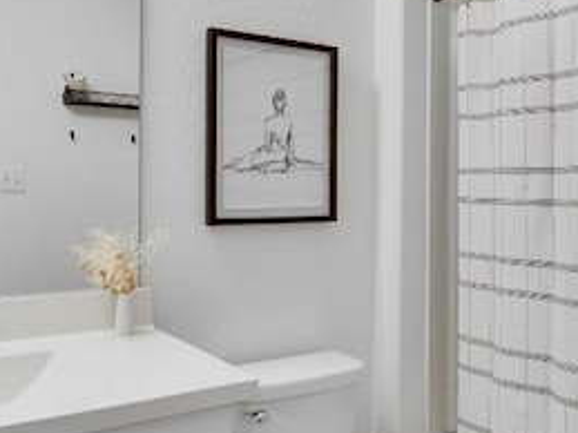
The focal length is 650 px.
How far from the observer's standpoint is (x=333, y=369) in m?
1.78

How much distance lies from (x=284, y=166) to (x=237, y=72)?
1.01 ft

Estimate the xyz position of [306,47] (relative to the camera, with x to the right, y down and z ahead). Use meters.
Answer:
(0.05, -0.51, 1.92)

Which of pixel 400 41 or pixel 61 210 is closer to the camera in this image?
pixel 61 210

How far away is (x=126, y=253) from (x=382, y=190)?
869 mm

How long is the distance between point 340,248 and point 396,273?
19 cm

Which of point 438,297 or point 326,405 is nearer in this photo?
point 326,405

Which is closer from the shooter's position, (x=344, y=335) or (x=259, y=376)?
(x=259, y=376)

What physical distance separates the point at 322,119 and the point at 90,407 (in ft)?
3.82

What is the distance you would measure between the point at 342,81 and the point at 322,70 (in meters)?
0.09

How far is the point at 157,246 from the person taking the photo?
1.69 m

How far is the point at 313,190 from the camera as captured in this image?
1.97 metres

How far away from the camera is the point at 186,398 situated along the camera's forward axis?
1.18m

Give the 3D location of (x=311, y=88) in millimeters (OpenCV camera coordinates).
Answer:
(67, -392, 1950)

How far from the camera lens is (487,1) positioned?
2.03 meters

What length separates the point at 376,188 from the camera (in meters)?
2.11

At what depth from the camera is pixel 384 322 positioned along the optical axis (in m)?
2.10

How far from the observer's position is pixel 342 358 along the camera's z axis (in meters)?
1.89

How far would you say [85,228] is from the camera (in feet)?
5.25

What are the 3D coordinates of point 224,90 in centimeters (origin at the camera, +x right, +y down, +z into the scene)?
(-18, -35, 179)

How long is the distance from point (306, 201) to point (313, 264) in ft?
0.64
